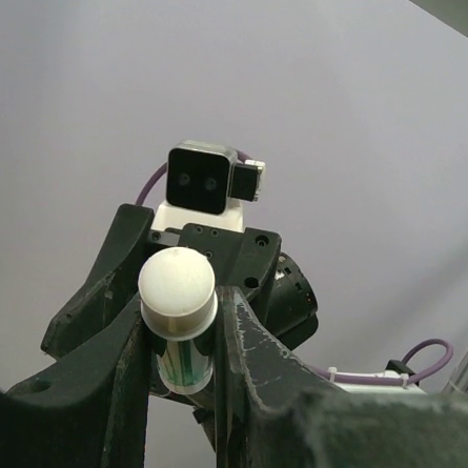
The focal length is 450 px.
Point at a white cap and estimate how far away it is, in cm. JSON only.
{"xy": [177, 278], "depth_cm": 10.6}
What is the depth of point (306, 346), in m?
0.77
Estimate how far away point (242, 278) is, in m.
0.24
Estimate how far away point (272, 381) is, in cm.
7.5
